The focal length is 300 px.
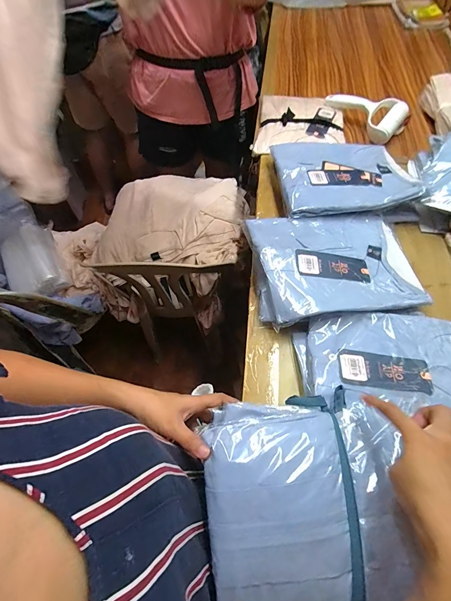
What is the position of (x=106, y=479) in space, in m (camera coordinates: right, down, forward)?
(-0.075, 0.113, 0.191)

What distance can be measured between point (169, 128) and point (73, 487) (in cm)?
106.0

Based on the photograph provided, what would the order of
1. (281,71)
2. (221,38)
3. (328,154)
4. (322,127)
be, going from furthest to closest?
(281,71)
(221,38)
(322,127)
(328,154)

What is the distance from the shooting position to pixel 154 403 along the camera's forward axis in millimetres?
330

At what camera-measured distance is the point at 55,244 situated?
1.100 metres

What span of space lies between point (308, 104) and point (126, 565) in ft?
3.042

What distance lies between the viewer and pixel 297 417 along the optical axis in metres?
0.338

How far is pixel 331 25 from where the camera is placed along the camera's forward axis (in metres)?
1.087

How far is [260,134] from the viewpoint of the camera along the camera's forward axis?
0.735 meters

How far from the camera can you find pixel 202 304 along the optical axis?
1009mm

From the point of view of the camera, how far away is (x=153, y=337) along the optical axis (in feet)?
3.537

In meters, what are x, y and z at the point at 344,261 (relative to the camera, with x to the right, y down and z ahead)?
(0.193, -0.063, 0.495)

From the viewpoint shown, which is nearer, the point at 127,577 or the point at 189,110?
the point at 127,577

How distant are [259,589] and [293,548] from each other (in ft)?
0.153

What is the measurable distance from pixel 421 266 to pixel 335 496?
0.423 m

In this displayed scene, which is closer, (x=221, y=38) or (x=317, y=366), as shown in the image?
(x=317, y=366)

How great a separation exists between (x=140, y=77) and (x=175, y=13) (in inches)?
10.15

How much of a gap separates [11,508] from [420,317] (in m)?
0.521

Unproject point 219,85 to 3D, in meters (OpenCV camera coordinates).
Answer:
(-0.017, -0.630, 0.892)

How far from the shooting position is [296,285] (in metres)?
0.458

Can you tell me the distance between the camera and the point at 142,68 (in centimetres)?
89.1

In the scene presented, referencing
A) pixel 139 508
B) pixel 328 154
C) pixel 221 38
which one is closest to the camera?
pixel 139 508

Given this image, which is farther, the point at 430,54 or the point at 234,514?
the point at 430,54
